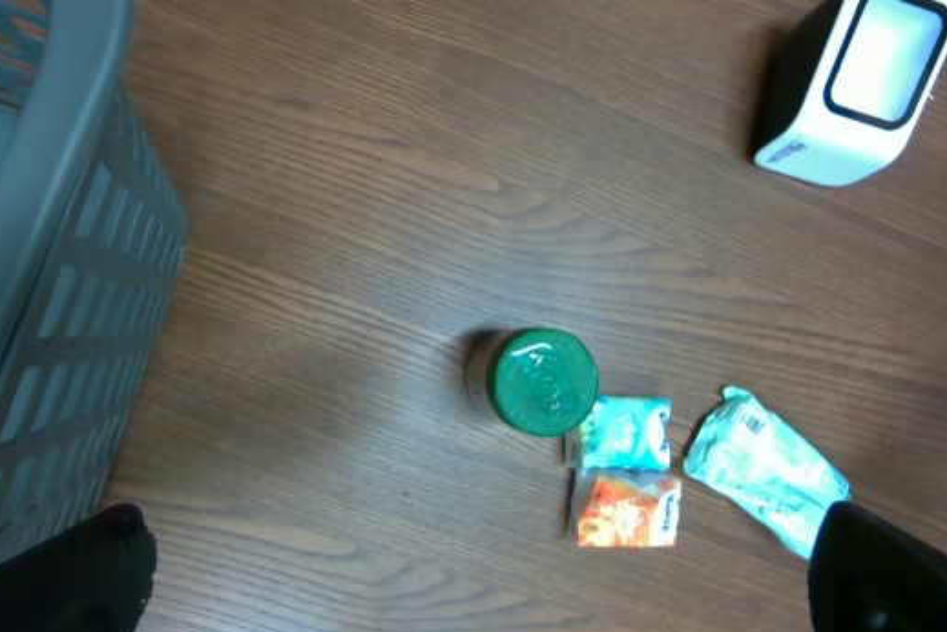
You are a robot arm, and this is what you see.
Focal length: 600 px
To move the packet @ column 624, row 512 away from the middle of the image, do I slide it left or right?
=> Right
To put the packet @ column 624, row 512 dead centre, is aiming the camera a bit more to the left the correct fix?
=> No
